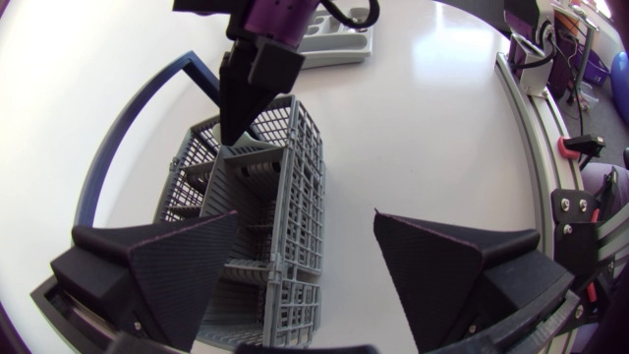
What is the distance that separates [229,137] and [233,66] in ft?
0.175

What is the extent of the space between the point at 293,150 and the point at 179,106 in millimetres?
604

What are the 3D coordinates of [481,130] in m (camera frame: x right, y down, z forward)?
(0.244, -0.042, 0.237)

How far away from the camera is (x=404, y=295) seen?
0.076m

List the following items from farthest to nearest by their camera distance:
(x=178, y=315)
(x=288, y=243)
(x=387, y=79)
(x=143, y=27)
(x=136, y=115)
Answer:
(x=143, y=27) > (x=387, y=79) > (x=288, y=243) > (x=136, y=115) > (x=178, y=315)

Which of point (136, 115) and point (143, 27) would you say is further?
point (143, 27)

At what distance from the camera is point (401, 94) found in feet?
1.058

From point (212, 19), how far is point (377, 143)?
871 mm

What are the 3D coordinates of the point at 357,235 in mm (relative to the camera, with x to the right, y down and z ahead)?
(57, 82, 231)

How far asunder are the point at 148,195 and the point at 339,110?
45.0cm

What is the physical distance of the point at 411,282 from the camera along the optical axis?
2.84 inches

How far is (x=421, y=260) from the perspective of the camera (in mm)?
68

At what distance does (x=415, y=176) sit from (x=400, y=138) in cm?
6.2

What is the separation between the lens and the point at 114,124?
0.102 metres

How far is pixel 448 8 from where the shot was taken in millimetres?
453

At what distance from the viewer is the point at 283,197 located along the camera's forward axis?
0.164m

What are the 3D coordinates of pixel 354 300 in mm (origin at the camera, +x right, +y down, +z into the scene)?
(50, 142, 191)

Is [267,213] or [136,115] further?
[267,213]

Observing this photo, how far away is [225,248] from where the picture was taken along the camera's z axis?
91mm

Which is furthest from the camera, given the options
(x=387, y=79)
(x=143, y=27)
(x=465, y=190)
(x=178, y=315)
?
(x=143, y=27)

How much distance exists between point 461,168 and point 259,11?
10.45 inches

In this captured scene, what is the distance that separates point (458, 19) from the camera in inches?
16.03

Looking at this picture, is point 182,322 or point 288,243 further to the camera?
point 288,243
